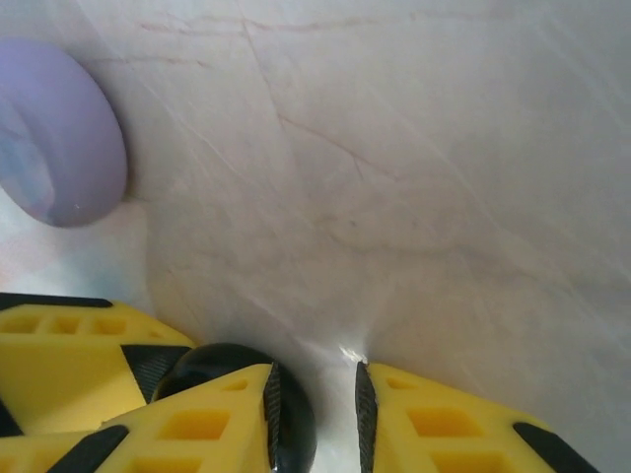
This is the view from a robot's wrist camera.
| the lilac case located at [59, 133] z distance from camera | 0.089 m. |
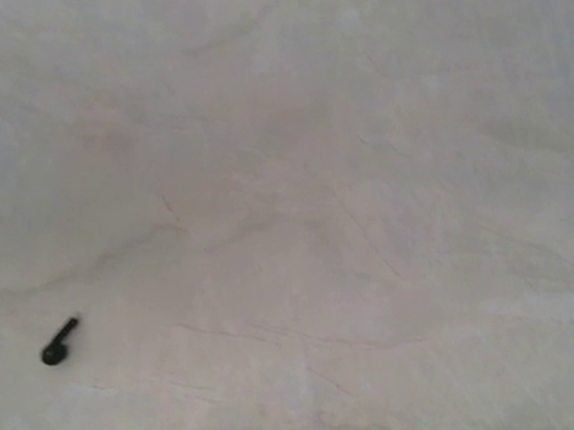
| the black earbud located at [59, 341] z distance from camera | 0.334 m. |
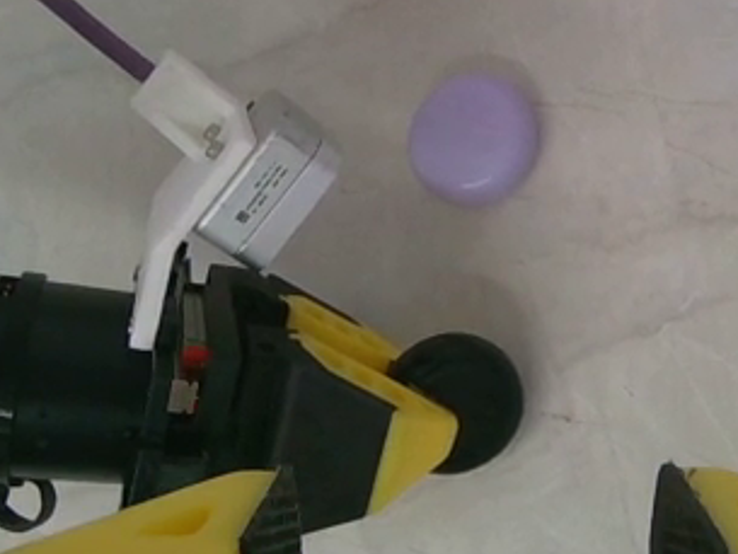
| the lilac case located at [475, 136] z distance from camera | 0.342 m. |
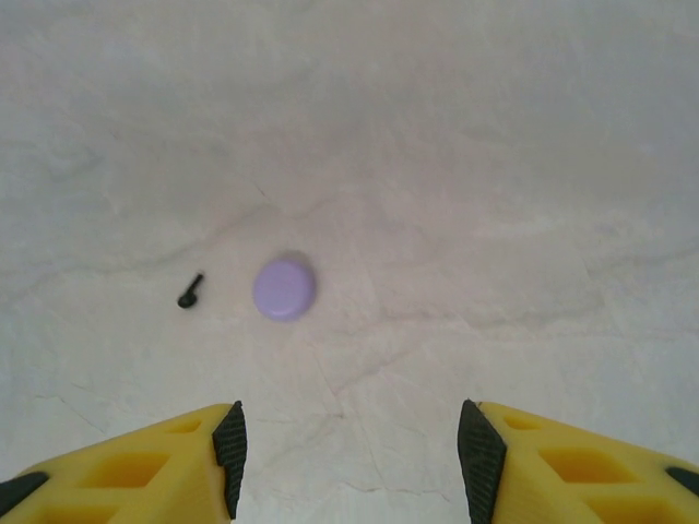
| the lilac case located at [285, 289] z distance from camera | 0.335 m. |
